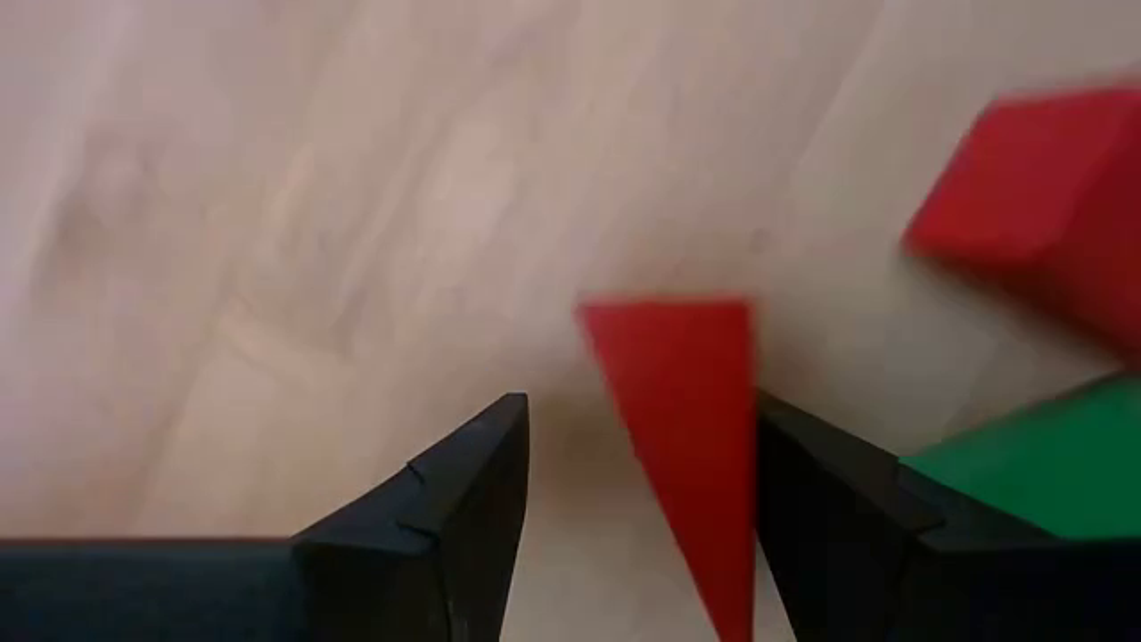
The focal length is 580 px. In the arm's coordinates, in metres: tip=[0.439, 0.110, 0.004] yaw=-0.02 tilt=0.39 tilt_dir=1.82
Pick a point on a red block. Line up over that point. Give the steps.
Red block: pixel (671, 346)
Going straight down, the gripper lands at: (628, 427)
Gap right in the picture ≈ 0.008 m
Gap up in the picture ≈ 0.015 m
Picture right, in the arm's axes = (cos(yaw), sin(yaw)) = (cos(-0.02), sin(-0.02)) = (1.000, -0.020)
Picture up, in the arm's axes = (-sin(yaw), cos(yaw)) = (0.020, 1.000)
Move = gap right × picture right + gap up × picture up = 0.008 × (1.000, -0.020) + 0.015 × (0.020, 1.000) = (0.008, 0.015) m
New position = tip + move = (0.439, 0.110) + (0.008, 0.015) = (0.447, 0.125) m
Length of the move = √(0.008² + 0.015²) = 0.017 m
Lined up to begin with (within 0.02 m)? 0.017 < 0.02, so yes
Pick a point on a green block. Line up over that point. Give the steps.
Green block: pixel (1047, 464)
Going straight down, the gripper lands at: (628, 427)
Gap right in the picture ≈ 0.067 m
Gap up in the picture ≈ -0.004 m
Picture right, in the arm's axes = (cos(yaw), sin(yaw)) = (cos(-0.02), sin(-0.02)) = (1.000, -0.020)
Picture up, in the arm's axes = (-sin(yaw), cos(yaw)) = (0.020, 1.000)
Move = gap right × picture right + gap up × picture up = 0.067 × (1.000, -0.020) + (-0.004) × (0.020, 1.000) = (0.067, -0.005) m
New position = tip + move = (0.439, 0.110) + (0.067, -0.005) = (0.506, 0.105) m
Length of the move = √(0.067² + (-0.005)²) = 0.067 m
Lined up to begin with (within 0.02 m)? 0.067 ≥ 0.02, so no
